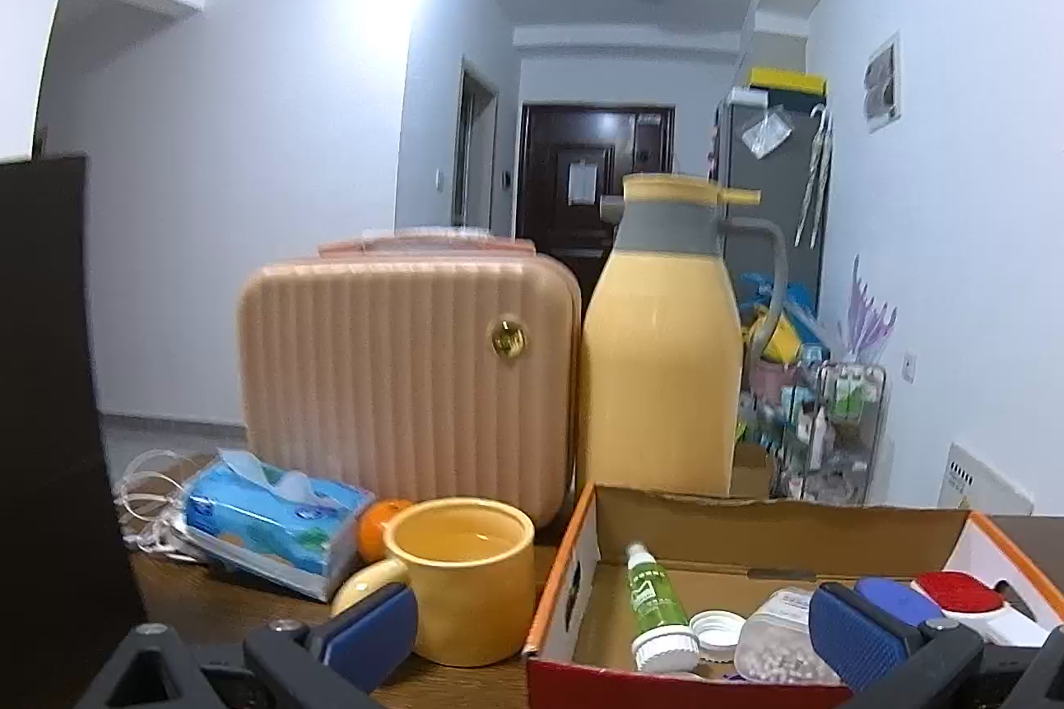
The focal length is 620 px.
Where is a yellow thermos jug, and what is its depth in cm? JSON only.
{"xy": [660, 342], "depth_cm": 47.0}
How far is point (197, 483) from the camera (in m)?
0.390
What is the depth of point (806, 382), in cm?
220.1
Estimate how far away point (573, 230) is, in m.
4.474
